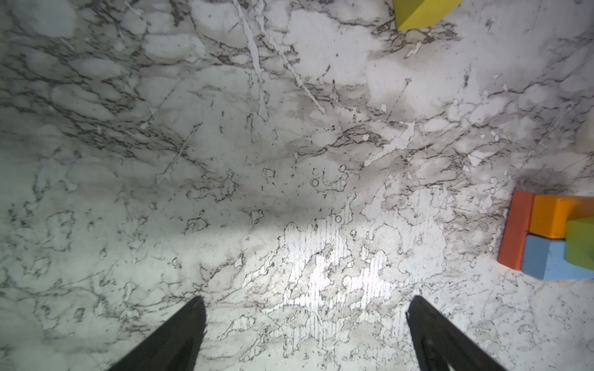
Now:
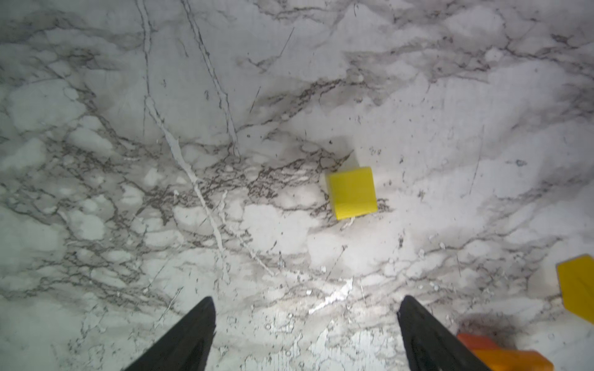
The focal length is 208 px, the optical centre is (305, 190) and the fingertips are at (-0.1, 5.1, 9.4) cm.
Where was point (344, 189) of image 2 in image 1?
out of view
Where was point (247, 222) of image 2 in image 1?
[293, 34]
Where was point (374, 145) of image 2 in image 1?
out of view
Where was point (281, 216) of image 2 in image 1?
[337, 31]
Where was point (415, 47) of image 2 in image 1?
out of view
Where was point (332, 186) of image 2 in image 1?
out of view
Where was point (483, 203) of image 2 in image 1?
[544, 42]
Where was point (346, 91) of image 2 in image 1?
out of view
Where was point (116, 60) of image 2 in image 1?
out of view
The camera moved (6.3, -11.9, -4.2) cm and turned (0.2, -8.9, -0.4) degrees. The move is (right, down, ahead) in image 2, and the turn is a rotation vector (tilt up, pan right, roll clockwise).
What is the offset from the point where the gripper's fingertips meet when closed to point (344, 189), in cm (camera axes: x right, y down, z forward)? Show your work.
In image 1: out of view, so can't triangulate
Depth by eye: about 14.5 cm
Right of the camera = (x - centre x) * depth / focal length = (344 - 305) * 14.5 / 208 = 2.7 cm
Down from the camera = (y - centre y) * depth / focal length = (189 - 190) * 14.5 / 208 = -0.1 cm
From the fingertips = (right, down, depth) - fingertips = (2.7, -0.1, 14.5) - (-0.1, 5.1, 9.4) = (2.8, -5.2, 5.1) cm
Between the fingers? no
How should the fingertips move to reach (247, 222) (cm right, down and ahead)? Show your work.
In image 1: (293, 34)
Lens distortion: small
Corrected for the turn = (293, 34) rotated by (-0.2, 8.9, 0.4) degrees = (326, 35)
Shift in y = 35 - 222 = -187 px
Pixels from centre = 35 - 190 = -155 px
Depth = (focal length * move down - pixels from centre * move ahead) / shift = (208 * (-11.9) - (-155) * (-4.2)) / (-187) = (-2475.2 - 651) / (-187) = -3126.2 / (-187) = 16.7 cm
Right of the camera: about -4.6 cm
Down from the camera: about 2.4 cm
From the fingertips = (right, down, depth) - fingertips = (-4.6, 2.4, 16.7) - (-0.1, 5.1, 9.4) = (-4.5, -2.7, 7.3) cm
Between the fingers? no
